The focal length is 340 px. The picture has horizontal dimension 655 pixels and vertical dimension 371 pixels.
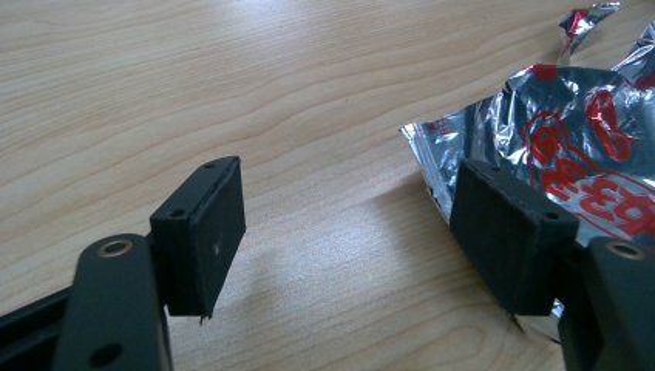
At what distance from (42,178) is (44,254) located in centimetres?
3.6

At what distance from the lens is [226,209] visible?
9.3 cm

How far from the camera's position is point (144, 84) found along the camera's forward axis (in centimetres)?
16.9

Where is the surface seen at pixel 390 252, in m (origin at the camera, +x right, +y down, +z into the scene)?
(0.025, 0.026, 0.128)

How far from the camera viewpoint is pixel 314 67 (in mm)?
178

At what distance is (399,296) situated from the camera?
0.12 metres

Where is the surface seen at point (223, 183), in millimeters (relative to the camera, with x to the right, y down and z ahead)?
(-28, 0, 91)

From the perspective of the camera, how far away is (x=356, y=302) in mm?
119

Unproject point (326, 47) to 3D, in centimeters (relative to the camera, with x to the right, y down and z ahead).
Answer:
(0.0, -7.7, 18.7)

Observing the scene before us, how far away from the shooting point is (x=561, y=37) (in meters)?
0.20

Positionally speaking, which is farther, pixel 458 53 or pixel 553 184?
pixel 458 53

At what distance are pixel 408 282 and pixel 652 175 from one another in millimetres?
114

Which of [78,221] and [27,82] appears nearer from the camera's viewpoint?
[78,221]

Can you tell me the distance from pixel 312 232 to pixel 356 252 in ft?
0.06

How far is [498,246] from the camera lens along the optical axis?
0.08 metres

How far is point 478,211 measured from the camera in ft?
0.30

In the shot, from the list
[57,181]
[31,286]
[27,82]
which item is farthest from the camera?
[27,82]

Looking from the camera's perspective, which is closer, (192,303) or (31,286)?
(192,303)

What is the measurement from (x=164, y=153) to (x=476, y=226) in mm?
129

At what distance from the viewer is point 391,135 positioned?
0.515 ft

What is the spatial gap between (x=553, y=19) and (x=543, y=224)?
0.20 metres

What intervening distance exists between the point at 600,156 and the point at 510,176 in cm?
8.5

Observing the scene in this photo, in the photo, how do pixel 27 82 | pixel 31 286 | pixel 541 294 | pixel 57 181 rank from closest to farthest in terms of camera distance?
pixel 541 294, pixel 31 286, pixel 57 181, pixel 27 82
